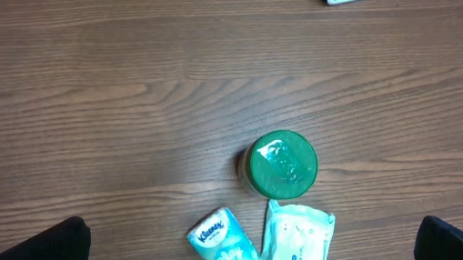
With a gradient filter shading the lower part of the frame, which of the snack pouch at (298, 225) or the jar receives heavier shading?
the snack pouch
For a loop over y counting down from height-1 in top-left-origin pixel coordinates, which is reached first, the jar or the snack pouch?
the snack pouch
